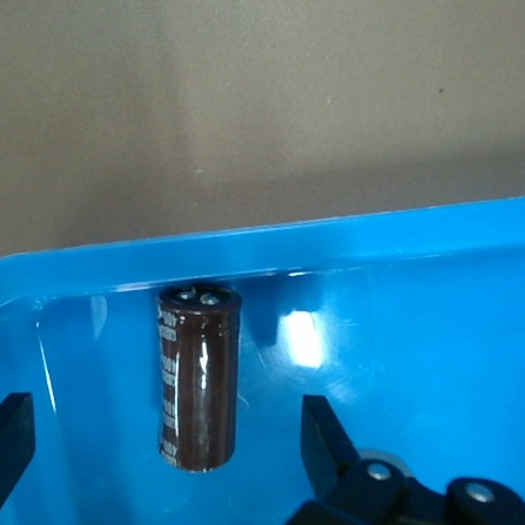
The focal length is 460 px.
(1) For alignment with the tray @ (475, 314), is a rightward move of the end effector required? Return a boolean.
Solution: True
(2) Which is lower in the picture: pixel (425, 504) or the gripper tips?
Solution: Pixel (425, 504).
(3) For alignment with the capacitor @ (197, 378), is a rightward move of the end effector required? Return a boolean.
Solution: True
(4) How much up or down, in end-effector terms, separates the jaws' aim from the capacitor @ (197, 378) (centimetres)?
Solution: 1.9 cm up.
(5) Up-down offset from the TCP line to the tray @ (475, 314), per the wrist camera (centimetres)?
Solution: 3.5 cm up.
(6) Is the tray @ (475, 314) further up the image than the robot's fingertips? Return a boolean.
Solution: True.
